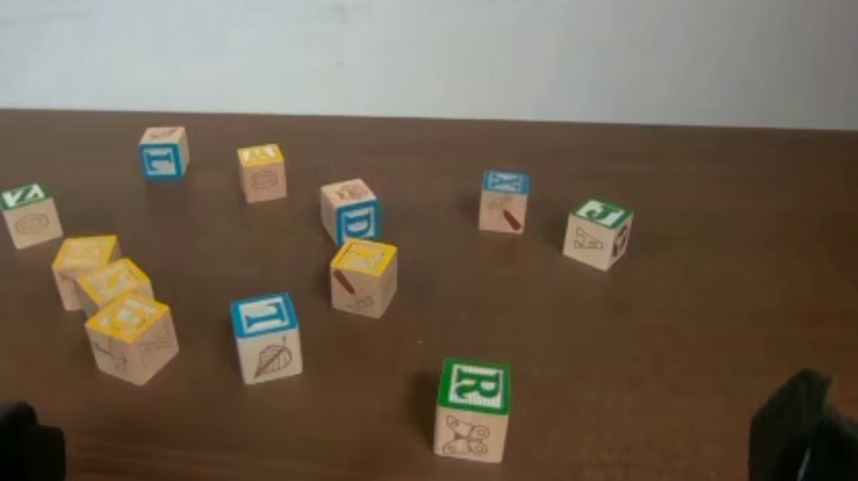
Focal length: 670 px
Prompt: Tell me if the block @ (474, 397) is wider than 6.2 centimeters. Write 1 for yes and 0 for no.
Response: 0

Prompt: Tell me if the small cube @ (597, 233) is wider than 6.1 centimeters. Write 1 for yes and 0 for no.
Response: 0

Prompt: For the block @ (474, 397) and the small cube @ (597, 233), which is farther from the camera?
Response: The small cube

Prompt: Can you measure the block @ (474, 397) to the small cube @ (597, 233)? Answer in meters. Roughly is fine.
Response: 0.17 meters

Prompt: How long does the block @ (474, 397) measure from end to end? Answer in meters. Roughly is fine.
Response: 0.04 meters

